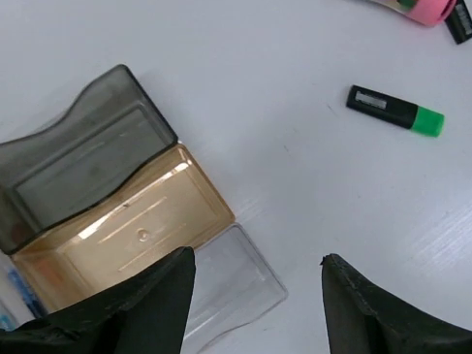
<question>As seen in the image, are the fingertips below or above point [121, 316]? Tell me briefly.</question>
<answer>In the image, the fingertips are above point [121, 316].</answer>
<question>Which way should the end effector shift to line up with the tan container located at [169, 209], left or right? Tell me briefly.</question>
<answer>Left, no doubt.</answer>
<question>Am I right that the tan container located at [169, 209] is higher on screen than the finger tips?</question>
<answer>Yes.</answer>
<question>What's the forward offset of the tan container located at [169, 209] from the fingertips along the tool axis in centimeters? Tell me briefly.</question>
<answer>16.0 cm.</answer>
